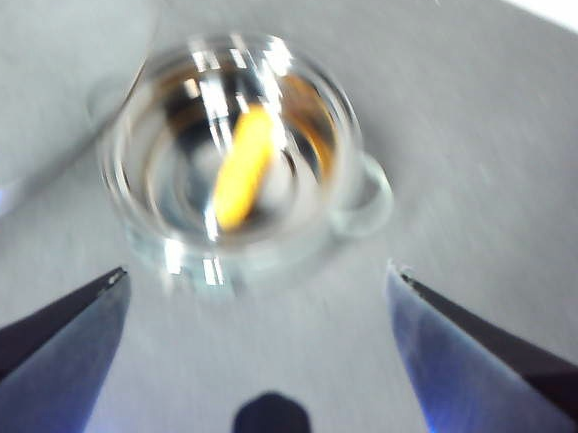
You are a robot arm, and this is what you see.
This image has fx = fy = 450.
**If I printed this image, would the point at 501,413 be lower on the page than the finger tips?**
yes

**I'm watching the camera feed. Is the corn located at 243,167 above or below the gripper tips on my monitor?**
above

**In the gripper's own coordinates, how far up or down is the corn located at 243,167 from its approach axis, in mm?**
down by 69mm

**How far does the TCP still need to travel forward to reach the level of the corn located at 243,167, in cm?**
32.5cm

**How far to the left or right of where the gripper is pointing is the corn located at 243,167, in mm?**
left by 23mm

